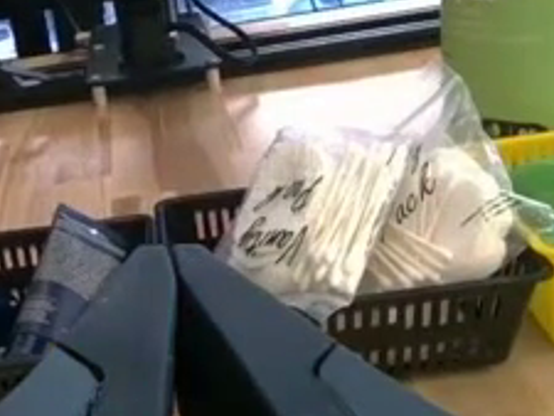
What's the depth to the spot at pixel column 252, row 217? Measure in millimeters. About 386 mm
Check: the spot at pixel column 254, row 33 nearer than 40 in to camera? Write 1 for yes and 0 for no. 1
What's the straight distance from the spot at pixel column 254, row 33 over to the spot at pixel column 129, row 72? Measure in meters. About 0.147 m
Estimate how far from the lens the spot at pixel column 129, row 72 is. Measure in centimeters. About 72.0 cm
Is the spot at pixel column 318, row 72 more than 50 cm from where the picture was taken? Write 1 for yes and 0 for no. 1
